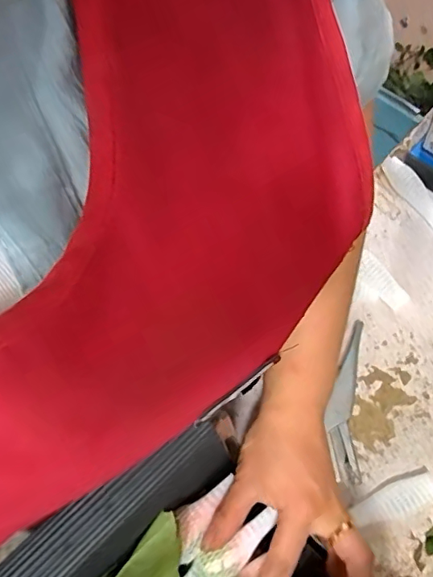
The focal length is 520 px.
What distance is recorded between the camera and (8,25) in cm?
13.0

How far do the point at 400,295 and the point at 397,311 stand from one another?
1.5cm

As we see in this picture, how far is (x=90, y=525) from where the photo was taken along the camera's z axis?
0.26 m

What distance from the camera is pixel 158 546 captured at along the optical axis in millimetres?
317

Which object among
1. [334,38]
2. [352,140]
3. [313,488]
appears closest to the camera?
[334,38]

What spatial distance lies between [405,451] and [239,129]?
381mm

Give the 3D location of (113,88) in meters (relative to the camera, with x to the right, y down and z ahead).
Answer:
(-0.026, -0.051, 0.137)

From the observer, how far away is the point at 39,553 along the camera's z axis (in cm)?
26.1

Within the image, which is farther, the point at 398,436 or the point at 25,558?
the point at 398,436

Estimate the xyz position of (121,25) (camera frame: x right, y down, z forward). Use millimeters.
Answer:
(-23, -66, 136)

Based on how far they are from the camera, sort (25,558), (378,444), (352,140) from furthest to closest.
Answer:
(378,444) → (25,558) → (352,140)

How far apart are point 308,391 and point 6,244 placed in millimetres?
269

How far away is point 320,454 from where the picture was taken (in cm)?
35.2

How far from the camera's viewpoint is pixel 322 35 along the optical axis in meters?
0.18

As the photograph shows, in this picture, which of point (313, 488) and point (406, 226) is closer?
point (313, 488)

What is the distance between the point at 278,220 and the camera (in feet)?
0.59

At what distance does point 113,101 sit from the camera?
137 mm

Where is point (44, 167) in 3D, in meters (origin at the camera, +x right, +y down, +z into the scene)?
(-0.043, -0.031, 0.140)

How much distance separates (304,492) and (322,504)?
0.01 meters

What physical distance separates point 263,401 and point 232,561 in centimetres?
10.8

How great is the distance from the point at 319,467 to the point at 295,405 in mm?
44

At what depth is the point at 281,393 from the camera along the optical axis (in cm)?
35.9
